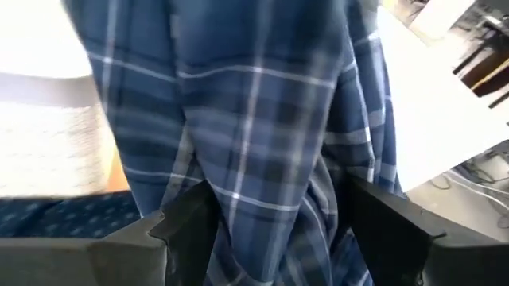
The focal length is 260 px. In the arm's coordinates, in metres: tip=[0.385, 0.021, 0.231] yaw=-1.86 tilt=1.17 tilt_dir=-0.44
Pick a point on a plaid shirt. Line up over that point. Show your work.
Plaid shirt: at (262, 160)
Going straight down, the gripper lands at: (283, 188)
Error right in the image ≈ -0.019 m
Error up in the image ≈ -0.011 m (measured parallel to the ground, though from here the point appears above the landing spot)
Image right, in the arm's axes = (cos(yaw), sin(yaw)) = (cos(-1.86), sin(-1.86)) = (-0.285, -0.958)
Image up, in the arm's axes = (-sin(yaw), cos(yaw)) = (0.958, -0.285)
Move = error right × image right + error up × image up = -0.019 × (-0.285, -0.958) + (-0.011) × (0.958, -0.285) = (-0.005, 0.021) m
New position = tip + move = (0.385, 0.021) + (-0.005, 0.021) = (0.380, 0.042) m
Distance to move = √((-0.005)² + 0.021²) = 0.022 m
Already lined up (within 0.02 m)? 0.022 ≥ 0.02, so no
